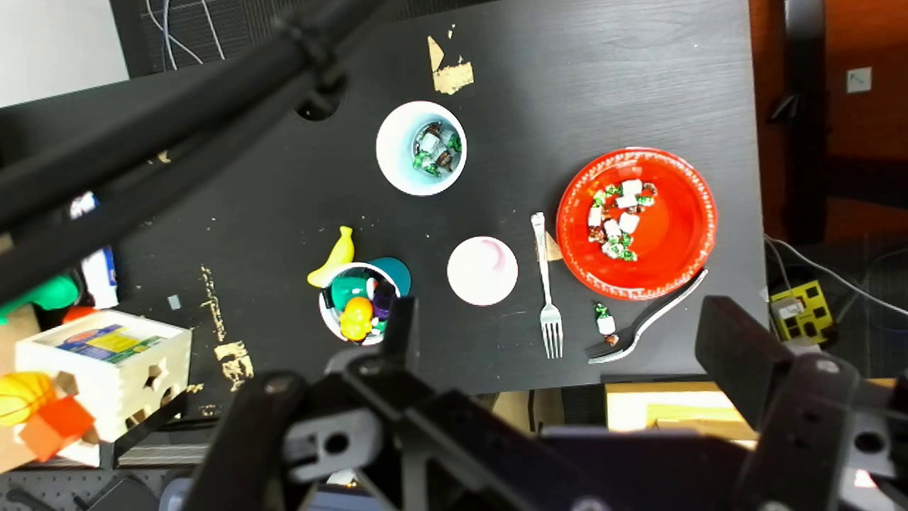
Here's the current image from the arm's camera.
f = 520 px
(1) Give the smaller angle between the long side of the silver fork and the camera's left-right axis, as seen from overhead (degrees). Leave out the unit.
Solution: 79
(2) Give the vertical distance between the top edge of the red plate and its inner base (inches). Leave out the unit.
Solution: 1.8
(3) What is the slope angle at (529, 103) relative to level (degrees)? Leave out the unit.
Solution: 0
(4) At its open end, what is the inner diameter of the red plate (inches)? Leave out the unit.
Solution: 6.4
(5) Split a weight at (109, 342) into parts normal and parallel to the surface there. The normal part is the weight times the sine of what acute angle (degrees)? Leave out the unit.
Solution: 3
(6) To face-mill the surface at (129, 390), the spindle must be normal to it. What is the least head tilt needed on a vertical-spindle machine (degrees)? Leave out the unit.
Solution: 88
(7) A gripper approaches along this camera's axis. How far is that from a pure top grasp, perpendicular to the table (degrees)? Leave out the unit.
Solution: 15
